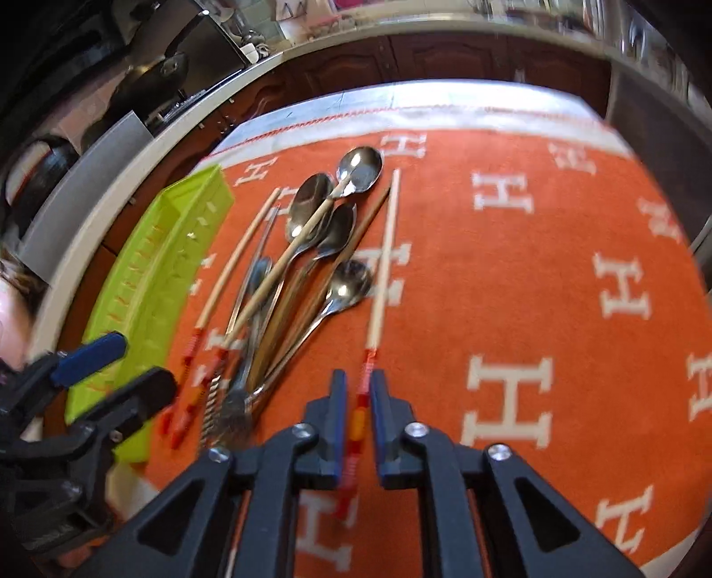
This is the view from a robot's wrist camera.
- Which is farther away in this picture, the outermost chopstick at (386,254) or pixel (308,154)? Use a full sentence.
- From the camera's viewpoint, the farther of the outermost chopstick at (386,254) and pixel (308,154) is pixel (308,154).
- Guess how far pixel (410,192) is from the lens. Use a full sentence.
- From the lens, pixel (410,192) is about 19.2 centimetres away.
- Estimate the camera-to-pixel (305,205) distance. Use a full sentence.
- The estimated depth of pixel (305,205) from the camera is 18.8 centimetres.
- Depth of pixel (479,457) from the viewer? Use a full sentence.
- The distance between the lens and pixel (479,457) is 6.2 centimetres.
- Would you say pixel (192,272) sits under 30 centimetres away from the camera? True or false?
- True
